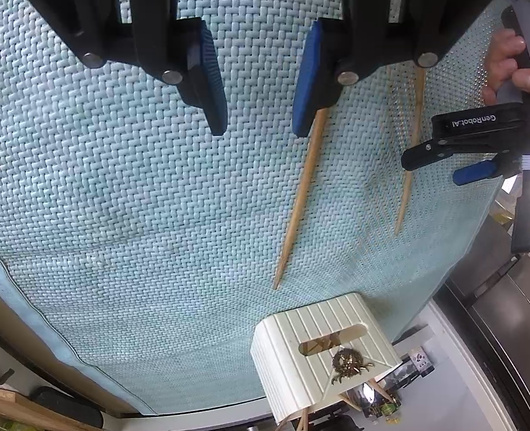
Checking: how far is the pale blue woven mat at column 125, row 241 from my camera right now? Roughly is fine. 19 cm
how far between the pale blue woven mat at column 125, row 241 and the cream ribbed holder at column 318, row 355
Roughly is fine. 24 cm
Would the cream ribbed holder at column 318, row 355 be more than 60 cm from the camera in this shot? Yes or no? no
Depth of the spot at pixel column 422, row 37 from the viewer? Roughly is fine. 5 cm
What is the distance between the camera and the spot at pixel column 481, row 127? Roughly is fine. 13 cm
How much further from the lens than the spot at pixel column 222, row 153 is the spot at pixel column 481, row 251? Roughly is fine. 85 cm
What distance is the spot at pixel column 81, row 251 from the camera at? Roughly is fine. 18 cm
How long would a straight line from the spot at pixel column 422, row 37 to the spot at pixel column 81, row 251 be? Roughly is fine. 24 cm
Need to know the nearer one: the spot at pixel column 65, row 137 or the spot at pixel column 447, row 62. the spot at pixel column 65, row 137
